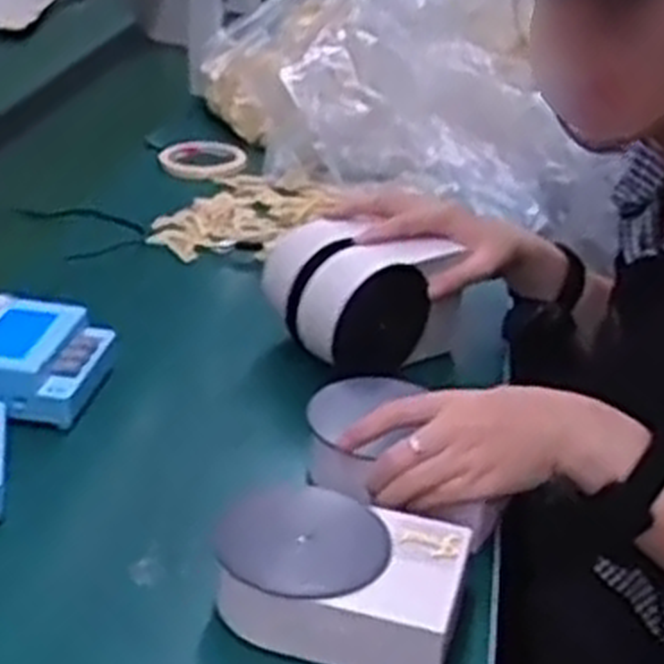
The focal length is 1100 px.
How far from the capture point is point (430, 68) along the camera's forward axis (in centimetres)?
120.0

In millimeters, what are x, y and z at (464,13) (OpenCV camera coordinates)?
(160, -386, 1362)

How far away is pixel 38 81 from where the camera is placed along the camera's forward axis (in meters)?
1.626

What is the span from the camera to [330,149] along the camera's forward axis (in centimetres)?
112.2

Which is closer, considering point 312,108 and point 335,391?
point 335,391

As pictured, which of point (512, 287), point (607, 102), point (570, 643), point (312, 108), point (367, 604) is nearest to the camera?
point (367, 604)

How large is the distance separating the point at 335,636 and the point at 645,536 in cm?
20.6

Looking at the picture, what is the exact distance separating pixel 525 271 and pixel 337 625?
0.443 metres

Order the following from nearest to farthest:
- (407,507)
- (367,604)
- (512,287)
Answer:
(367,604) → (407,507) → (512,287)

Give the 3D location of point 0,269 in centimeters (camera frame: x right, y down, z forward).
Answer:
(-32.4, -6.1, 107.6)

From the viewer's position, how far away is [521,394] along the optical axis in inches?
26.63

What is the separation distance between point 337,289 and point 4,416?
0.256 metres

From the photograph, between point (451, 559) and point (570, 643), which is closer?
point (451, 559)

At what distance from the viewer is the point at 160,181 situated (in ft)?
3.982

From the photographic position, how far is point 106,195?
1.209 m

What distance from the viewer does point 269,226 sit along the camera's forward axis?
43.12 inches

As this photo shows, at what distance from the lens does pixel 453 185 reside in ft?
3.679

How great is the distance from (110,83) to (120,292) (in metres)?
0.599

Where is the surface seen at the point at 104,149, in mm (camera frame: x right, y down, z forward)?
(-272, -218, 1325)

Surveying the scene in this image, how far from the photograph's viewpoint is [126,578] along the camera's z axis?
637 millimetres

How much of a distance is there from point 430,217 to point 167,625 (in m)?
0.377

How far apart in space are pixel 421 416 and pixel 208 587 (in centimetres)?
16.4
